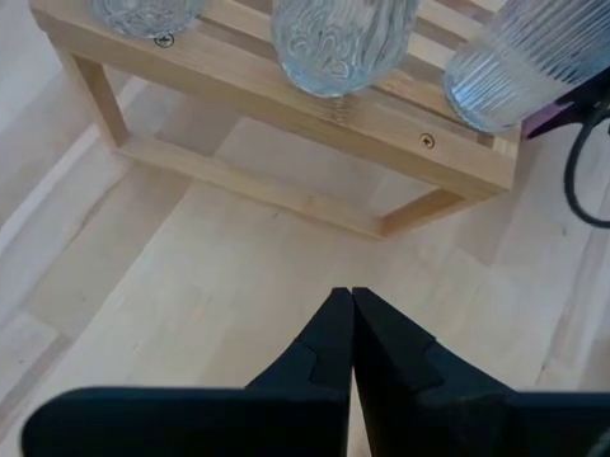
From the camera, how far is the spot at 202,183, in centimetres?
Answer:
35.4 cm
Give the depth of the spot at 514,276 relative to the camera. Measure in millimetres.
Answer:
414 mm
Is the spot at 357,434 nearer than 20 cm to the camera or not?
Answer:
no
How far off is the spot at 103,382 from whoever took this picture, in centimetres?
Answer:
30.5 cm
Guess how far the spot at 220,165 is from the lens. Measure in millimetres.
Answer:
360 mm
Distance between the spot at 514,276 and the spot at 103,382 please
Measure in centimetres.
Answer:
38.5 cm
